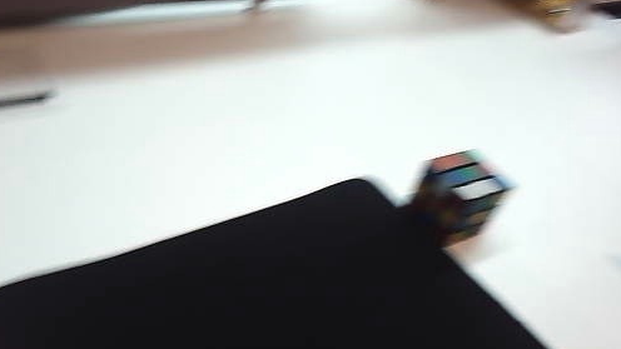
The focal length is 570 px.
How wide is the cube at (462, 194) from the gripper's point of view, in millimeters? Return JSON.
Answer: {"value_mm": 76}
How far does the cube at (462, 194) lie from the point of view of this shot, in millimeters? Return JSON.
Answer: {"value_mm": 482}
